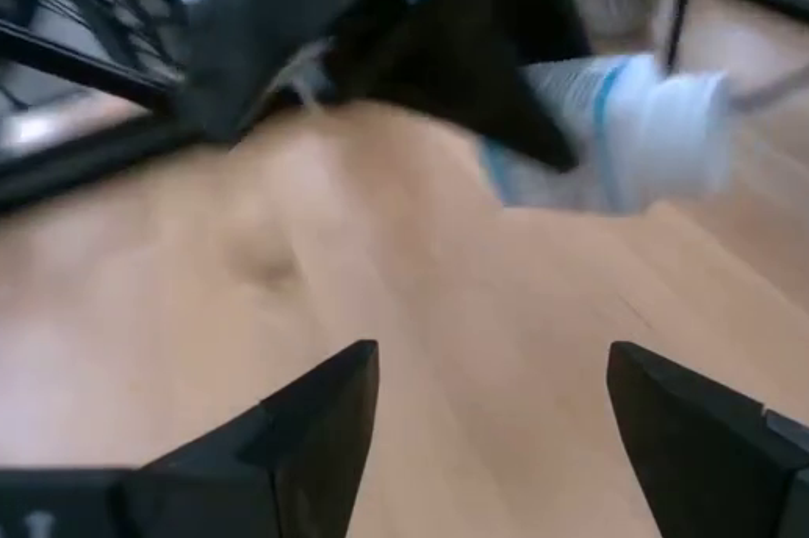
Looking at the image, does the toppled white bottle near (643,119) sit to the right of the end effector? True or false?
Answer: True
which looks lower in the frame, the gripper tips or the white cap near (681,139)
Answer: The gripper tips are lower in the frame.
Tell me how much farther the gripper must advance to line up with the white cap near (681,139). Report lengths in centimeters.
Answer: Approximately 5.8 centimeters.
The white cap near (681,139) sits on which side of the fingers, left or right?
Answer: From what I can see, right.
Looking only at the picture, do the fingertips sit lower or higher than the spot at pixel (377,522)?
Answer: In the picture, the fingertips appear higher than the spot at pixel (377,522).
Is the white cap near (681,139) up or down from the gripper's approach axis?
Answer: Move the gripper up.
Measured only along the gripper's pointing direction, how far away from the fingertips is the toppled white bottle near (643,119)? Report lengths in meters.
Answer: 0.064 meters in the pointing direction.
